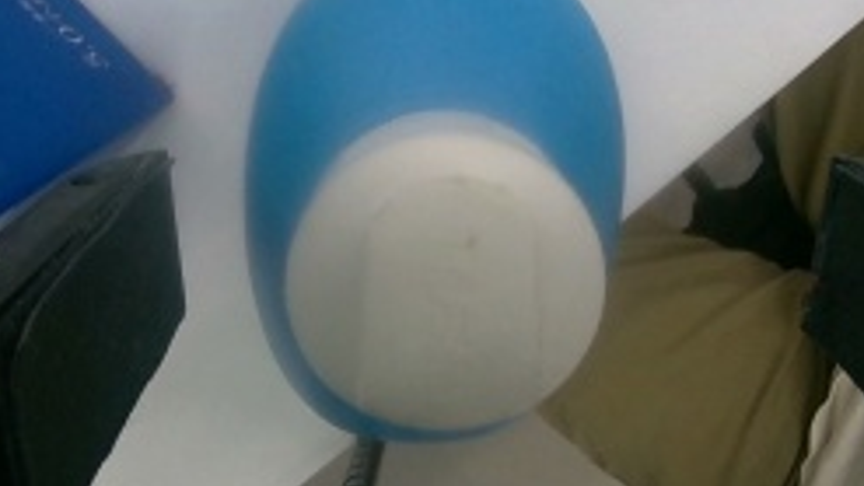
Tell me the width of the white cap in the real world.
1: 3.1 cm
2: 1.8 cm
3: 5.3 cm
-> 1
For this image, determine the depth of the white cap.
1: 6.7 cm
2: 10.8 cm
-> 1
